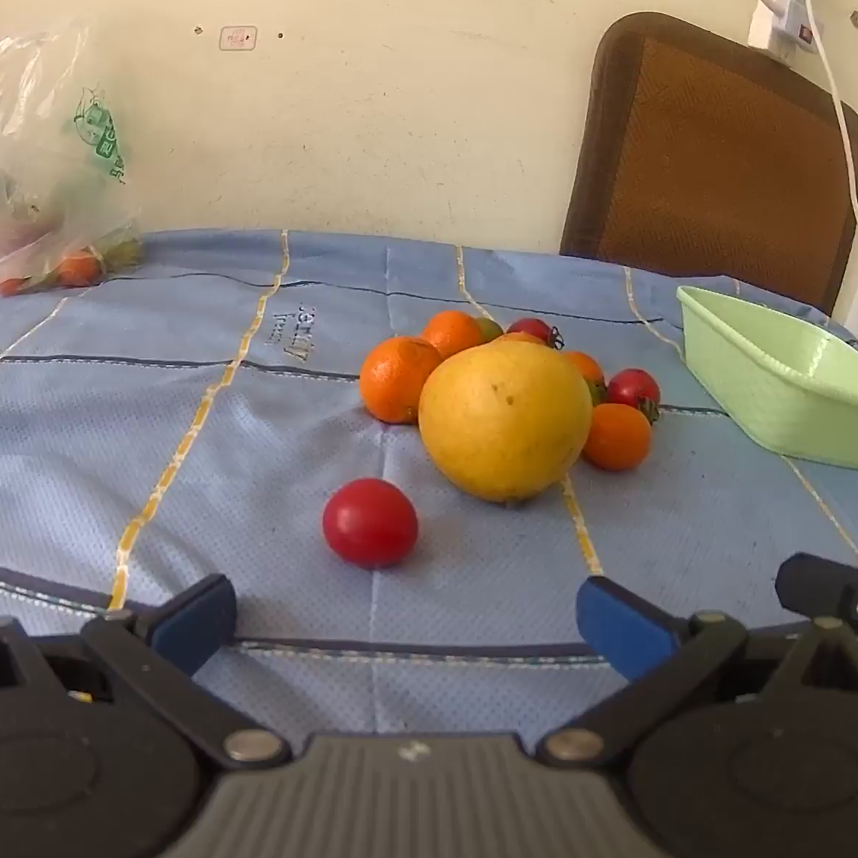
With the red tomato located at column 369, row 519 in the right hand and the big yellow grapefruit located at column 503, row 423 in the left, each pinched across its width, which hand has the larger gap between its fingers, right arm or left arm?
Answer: Left arm.
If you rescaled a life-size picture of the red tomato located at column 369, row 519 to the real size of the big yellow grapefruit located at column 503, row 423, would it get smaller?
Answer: No.
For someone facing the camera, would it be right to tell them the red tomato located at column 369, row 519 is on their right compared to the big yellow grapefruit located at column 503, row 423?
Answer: Yes.
